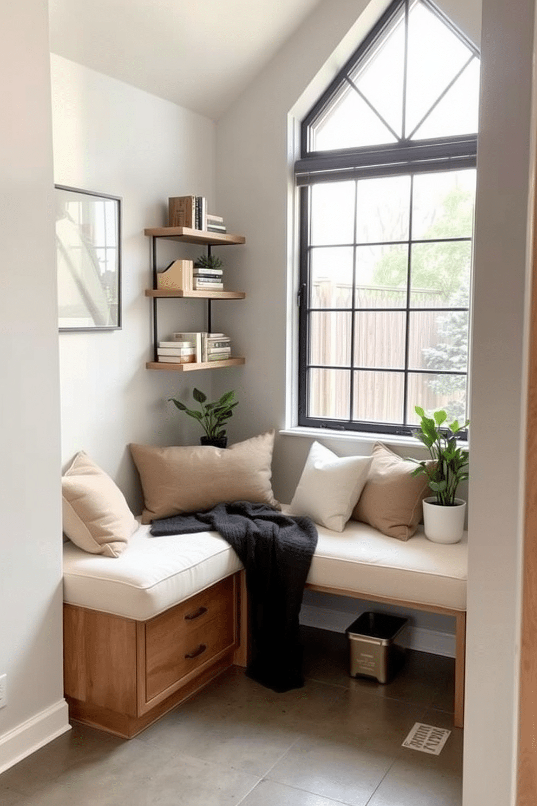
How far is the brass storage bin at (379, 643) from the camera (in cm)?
325.2
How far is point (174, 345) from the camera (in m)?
3.652
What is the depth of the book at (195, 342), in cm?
373.4
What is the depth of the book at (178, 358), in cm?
364.8
